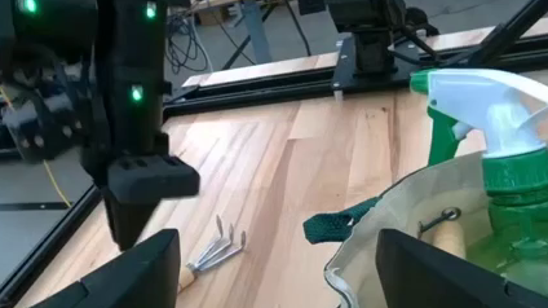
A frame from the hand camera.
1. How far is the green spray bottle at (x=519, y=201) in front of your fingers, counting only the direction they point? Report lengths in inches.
3.2 in.
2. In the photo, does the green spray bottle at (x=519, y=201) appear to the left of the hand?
No.
